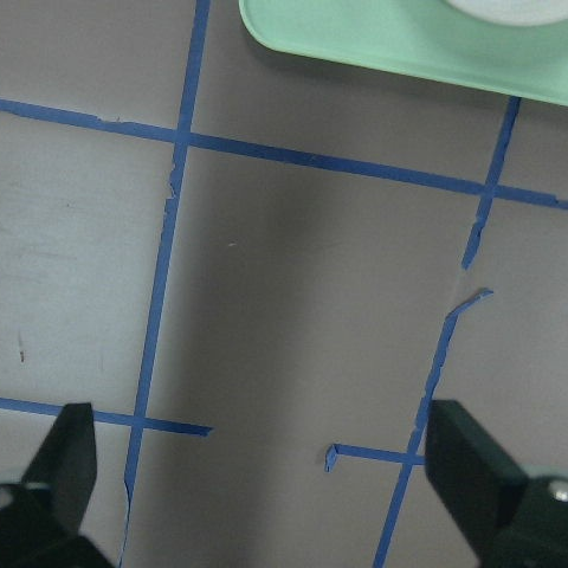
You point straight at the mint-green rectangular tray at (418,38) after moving 12.2 cm right and 15.9 cm up.
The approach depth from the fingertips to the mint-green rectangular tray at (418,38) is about 27.1 cm.
